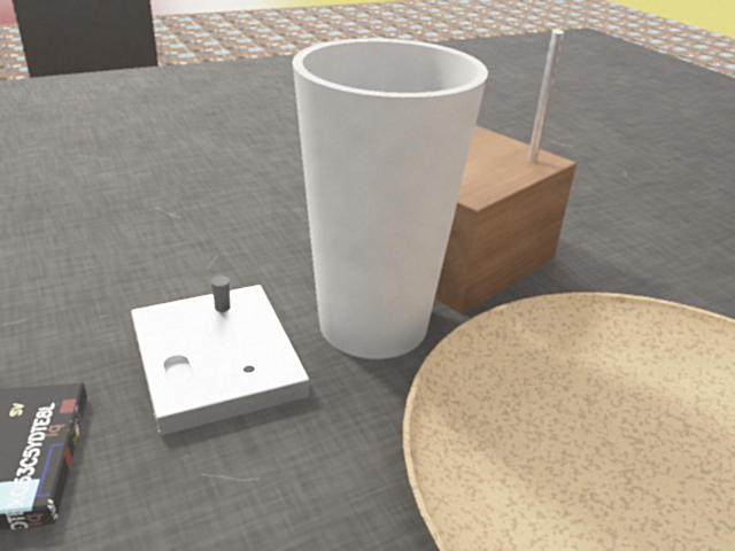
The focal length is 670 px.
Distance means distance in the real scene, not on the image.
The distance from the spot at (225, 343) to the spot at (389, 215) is 86 mm.
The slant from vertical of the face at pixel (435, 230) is 5°.
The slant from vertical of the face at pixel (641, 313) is 61°.
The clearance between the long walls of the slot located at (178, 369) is 10 mm.
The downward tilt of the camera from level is 34°.
